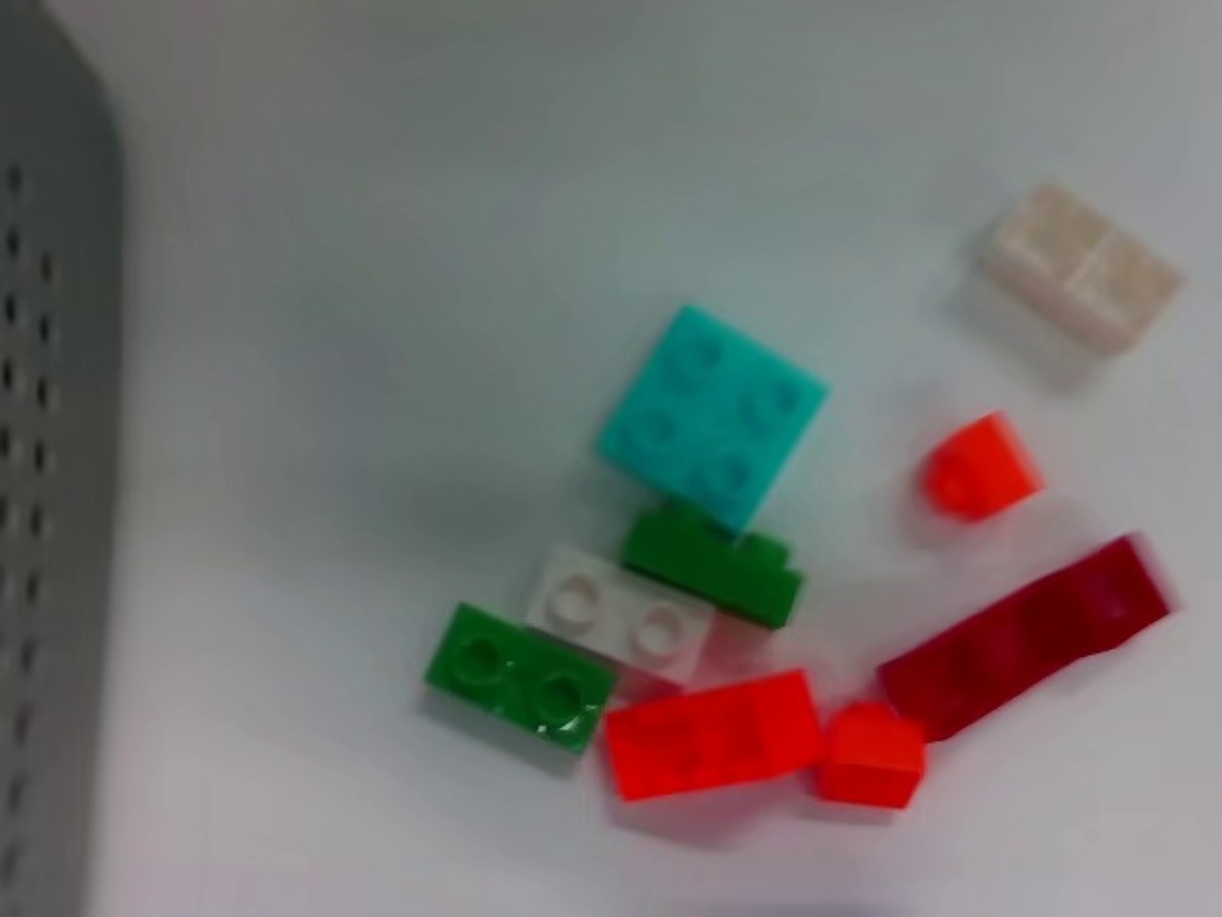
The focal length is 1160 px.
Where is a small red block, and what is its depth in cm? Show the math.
Position in the image: (875, 749)
Edge pixels: (867, 805), (881, 703)
Apparent span = sqrt((881 - 867)^2 + (805 - 703)^2) = 103 px
True span: about 1.7 cm
Distance = focal length * true span / apparent span = 1160 * 1.7 / 103 = 19.1 cm
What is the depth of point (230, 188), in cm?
21.9
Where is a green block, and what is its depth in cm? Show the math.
Position in the image: (493, 663)
Edge pixels: (441, 640), (601, 714)
Apparent span = sqrt((601 - 441)^2 + (714 - 640)^2) = 176 px
True span: about 3.0 cm
Distance = focal length * true span / apparent span = 1160 * 3.0 / 176 = 19.8 cm
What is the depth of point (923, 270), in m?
0.214
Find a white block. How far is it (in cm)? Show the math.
Position in the image: (621, 616)
Edge pixels: (540, 582), (701, 648)
Apparent span = sqrt((701 - 540)^2 + (648 - 582)^2) = 174 px
True span: about 3.0 cm
Distance = focal length * true span / apparent span = 1160 * 3.0 / 174 = 20.0 cm
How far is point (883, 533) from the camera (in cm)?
20.8
